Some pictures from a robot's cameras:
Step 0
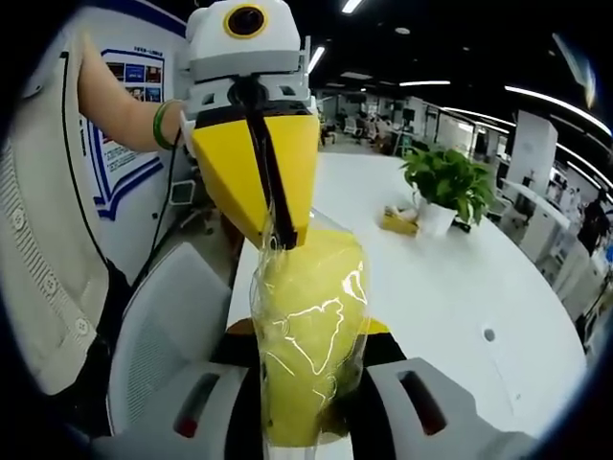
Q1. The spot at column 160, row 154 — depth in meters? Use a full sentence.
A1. The distance between the lens and the spot at column 160, row 154 is 1.541 m.

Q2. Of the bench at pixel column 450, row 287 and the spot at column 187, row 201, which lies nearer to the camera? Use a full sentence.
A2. The nearer to the camera, of the bench at pixel column 450, row 287 and the spot at column 187, row 201, is the bench at pixel column 450, row 287.

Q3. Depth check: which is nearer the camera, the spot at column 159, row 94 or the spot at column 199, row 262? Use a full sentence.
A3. The spot at column 159, row 94 and the spot at column 199, row 262 differ in depth, and the closer of them is the spot at column 199, row 262.

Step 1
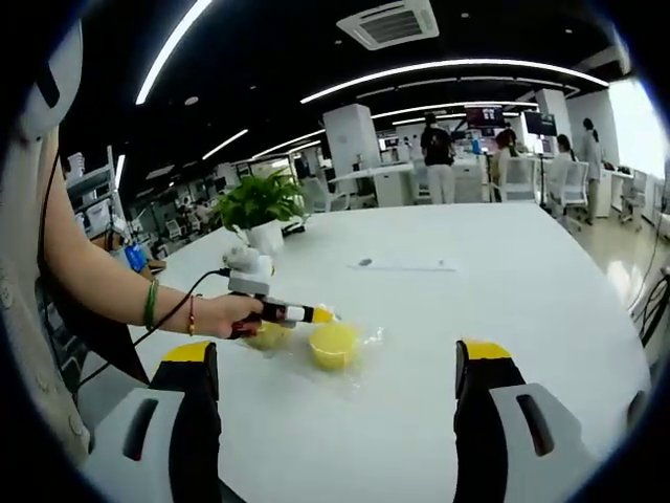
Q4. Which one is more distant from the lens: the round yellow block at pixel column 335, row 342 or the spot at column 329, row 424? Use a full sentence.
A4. In terms of distance to the camera, between the round yellow block at pixel column 335, row 342 and the spot at column 329, row 424 the larger belongs to the round yellow block at pixel column 335, row 342.

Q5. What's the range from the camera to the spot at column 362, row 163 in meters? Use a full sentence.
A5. The spot at column 362, row 163 is at a depth of 5.362 m.

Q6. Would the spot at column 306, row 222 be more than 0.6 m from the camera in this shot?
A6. Yes.

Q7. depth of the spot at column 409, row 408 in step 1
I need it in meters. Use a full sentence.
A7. The camera is separated from the spot at column 409, row 408 in step 1 by 0.215 m.

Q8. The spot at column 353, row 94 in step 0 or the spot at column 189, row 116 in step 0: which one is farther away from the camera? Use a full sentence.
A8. Given the spot at column 353, row 94 in step 0 and the spot at column 189, row 116 in step 0, the farther one from the lens is the spot at column 353, row 94 in step 0.

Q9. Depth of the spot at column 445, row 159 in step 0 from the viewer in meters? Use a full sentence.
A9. The picture puts the spot at column 445, row 159 in step 0 at a depth of 0.499 m.

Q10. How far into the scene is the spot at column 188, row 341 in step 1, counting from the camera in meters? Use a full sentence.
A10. The distance from the camera to the spot at column 188, row 341 in step 1 comes out to 0.424 m.

